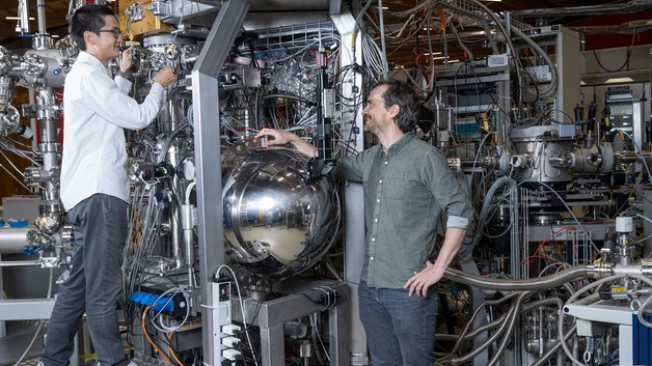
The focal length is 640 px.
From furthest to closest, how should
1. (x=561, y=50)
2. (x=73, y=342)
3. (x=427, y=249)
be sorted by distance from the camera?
(x=561, y=50) → (x=73, y=342) → (x=427, y=249)

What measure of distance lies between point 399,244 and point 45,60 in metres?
1.90

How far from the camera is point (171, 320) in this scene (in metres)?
2.73

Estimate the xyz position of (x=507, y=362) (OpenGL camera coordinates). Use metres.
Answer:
(0.92, -0.91, -3.24)

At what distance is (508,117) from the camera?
12.5 ft

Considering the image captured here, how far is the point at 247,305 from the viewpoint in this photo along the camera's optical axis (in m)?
2.35

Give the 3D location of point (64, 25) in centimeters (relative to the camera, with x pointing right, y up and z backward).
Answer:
(-400, 242, -976)

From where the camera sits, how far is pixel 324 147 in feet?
7.41

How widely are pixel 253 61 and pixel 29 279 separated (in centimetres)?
255

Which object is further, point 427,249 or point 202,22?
point 202,22

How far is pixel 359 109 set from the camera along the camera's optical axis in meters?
2.57

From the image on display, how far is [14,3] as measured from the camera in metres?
8.08

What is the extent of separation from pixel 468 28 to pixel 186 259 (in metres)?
3.26

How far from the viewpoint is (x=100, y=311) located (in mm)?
2396

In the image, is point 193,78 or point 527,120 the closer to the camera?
point 193,78

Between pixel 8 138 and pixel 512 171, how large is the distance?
2.56m

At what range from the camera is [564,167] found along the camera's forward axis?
325cm

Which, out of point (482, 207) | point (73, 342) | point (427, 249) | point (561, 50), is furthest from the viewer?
point (561, 50)

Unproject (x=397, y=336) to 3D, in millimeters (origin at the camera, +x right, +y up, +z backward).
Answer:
(238, -514, -2133)

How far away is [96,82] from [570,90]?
3240 millimetres

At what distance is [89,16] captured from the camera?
97.3 inches

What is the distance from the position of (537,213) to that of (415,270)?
155 centimetres

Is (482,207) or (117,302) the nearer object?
(117,302)
